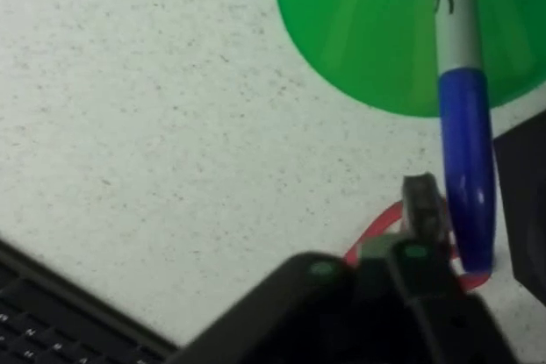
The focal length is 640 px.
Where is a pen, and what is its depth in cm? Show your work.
Pixel: (464, 104)
Endpoints: (437, 49), (480, 45)
Size in the image = sqrt((480 - 437)^2 + (49 - 45)^2) = 43 px
Actual size: about 1.1 cm
Distance from the camera = focal length * actual size / size in the image = 640 * 1.1 / 43 = 16.4 cm
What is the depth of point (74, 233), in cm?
34.1
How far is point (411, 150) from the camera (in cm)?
29.0
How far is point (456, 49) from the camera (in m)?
0.164
